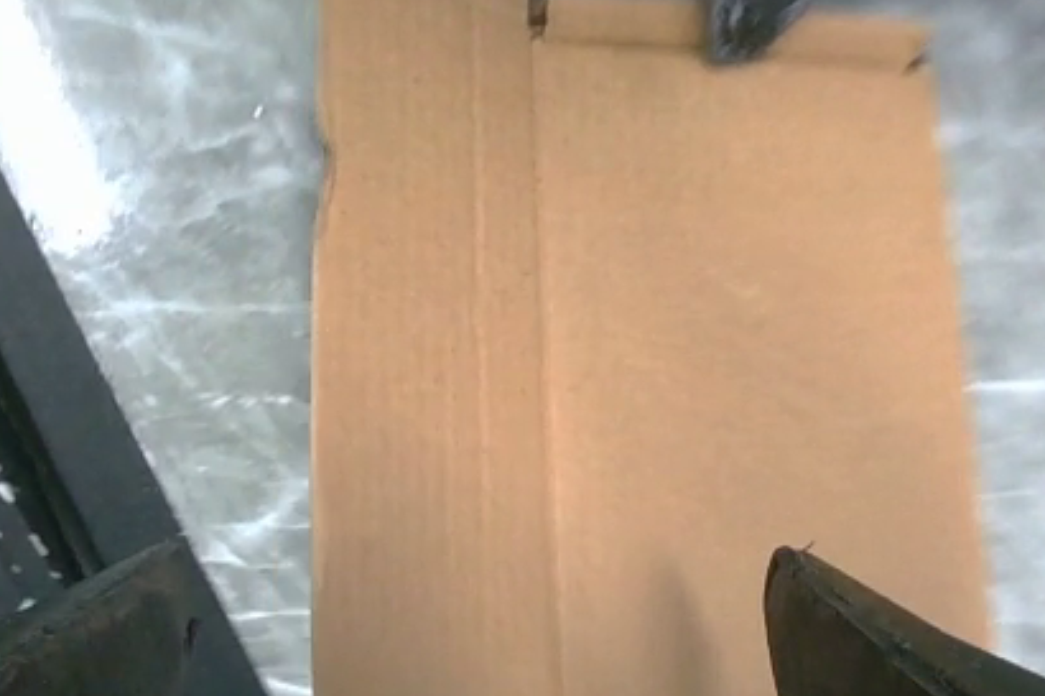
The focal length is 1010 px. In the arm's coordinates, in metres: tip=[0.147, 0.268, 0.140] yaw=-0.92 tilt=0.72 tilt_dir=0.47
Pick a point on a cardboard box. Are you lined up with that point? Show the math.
Cardboard box: at (641, 345)
Where the gripper would land if lowered vertically: (459, 530)
Gap right in the image ~ 0.038 m
Gap up in the image ~ 0.030 m
Image right, in the arm's axes = (cos(yaw), sin(yaw)) = (cos(-0.92), sin(-0.92)) = (0.606, -0.796)
Image up, in the arm's axes = (-sin(yaw), cos(yaw)) = (0.796, 0.606)
Move = gap right * image right + gap up * image up = 0.038 * (0.606, -0.796) + 0.030 * (0.796, 0.606) = (0.047, -0.012) m
Target = tip + move = (0.147, 0.268) + (0.047, -0.012) = (0.194, 0.256) m
Length of the move = sqrt(0.047**2 + (-0.012)**2) = 0.049 m
Lined up (within 0.02 m)? 0.049 >= 0.02, so no
